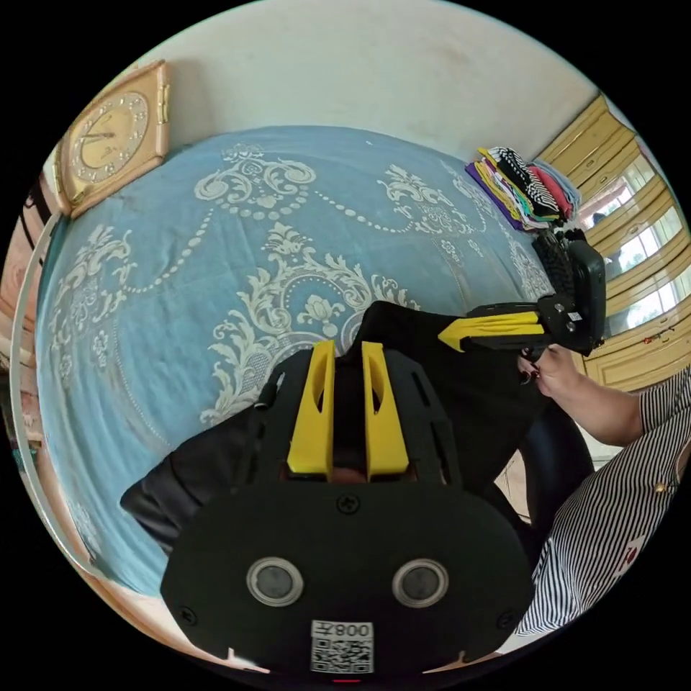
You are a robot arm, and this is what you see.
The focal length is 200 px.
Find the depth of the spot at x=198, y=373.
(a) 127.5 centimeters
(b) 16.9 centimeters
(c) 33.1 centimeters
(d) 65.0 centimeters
(b)
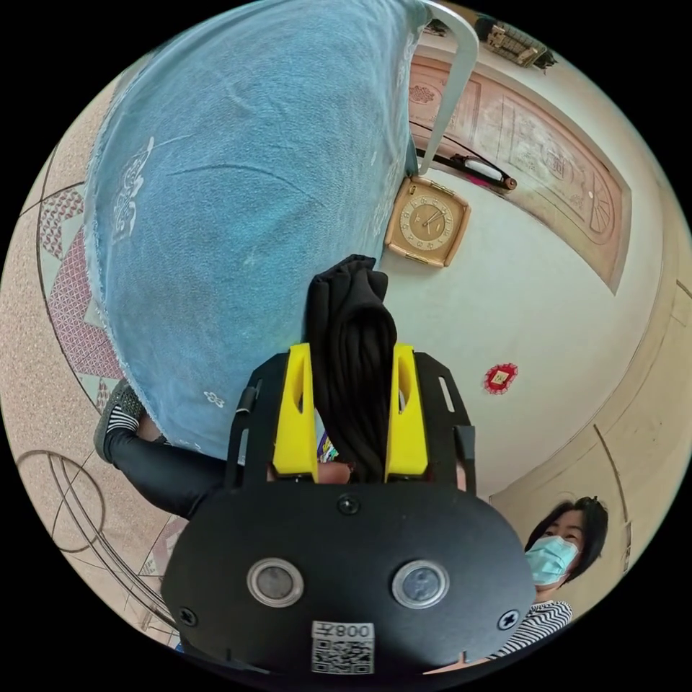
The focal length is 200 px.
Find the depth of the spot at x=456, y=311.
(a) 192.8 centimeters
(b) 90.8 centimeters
(b)
